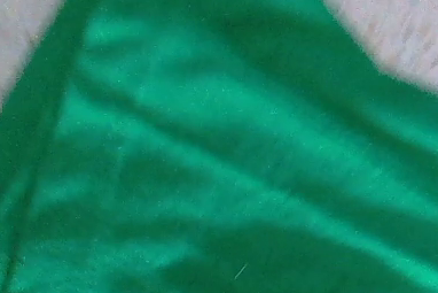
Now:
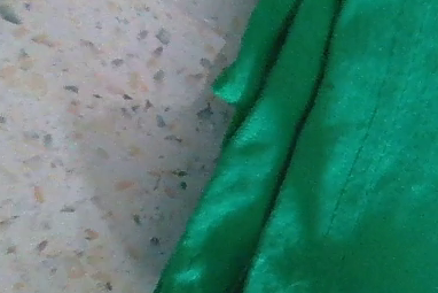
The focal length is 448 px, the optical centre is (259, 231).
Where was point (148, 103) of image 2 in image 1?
out of view
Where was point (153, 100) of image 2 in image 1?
out of view
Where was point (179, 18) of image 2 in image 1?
out of view
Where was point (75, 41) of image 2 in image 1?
out of view
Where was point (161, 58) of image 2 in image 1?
out of view
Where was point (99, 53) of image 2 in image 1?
out of view
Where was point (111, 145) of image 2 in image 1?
out of view
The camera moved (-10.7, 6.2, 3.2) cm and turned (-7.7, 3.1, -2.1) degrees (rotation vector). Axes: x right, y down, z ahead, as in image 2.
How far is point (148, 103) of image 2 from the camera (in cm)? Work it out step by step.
Match in image 1: out of view, so can't triangulate
Depth by eye ~ 9.2 cm
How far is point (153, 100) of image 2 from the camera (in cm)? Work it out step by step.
Match in image 1: out of view, so can't triangulate
Depth by eye ~ 9.3 cm
